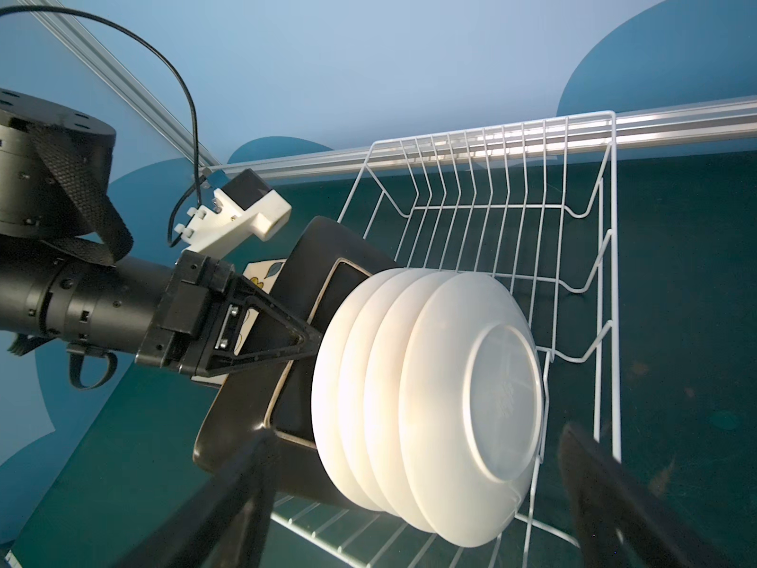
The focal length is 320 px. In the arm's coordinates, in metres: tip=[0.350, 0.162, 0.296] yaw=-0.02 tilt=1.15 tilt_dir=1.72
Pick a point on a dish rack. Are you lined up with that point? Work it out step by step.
Dish rack: at (471, 208)
Spot straight below the gripper: (502, 496)
Gap right in the image ≈ 0.003 m
Gap up in the image ≈ 0.352 m
Image right, in the arm's axes = (cos(yaw), sin(yaw)) = (cos(-0.02), sin(-0.02)) = (1.000, -0.020)
Image up, in the arm's axes = (-sin(yaw), cos(yaw)) = (0.020, 1.000)
Move = gap right · image right + gap up · image up = 0.003 · (1.000, -0.020) + 0.352 · (0.020, 1.000) = (0.010, 0.352) m
Goal = tip + move = (0.350, 0.162) + (0.010, 0.352) = (0.360, 0.514) m
Distance to move = √(0.010² + 0.352²) = 0.352 m
Lined up (within 0.02 m)? 0.352 ≥ 0.02, so no
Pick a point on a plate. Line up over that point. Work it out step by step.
Plate: at (471, 381)
Spot straight below the gripper: (502, 496)
Gap right in the image ≈ -0.004 m
Gap up in the image ≈ 0.062 m
Image right, in the arm's axes = (cos(yaw), sin(yaw)) = (cos(-0.02), sin(-0.02)) = (1.000, -0.020)
Image up, in the arm's axes = (-sin(yaw), cos(yaw)) = (0.020, 1.000)
Move = gap right · image right + gap up · image up = -0.004 · (1.000, -0.020) + 0.062 · (0.020, 1.000) = (-0.003, 0.062) m
Goal = tip + move = (0.350, 0.162) + (-0.003, 0.062) = (0.347, 0.224) m
Distance to move = √((-0.003)² + 0.062²) = 0.062 m
Lined up already (within 0.02 m)? 0.062 ≥ 0.02, so no
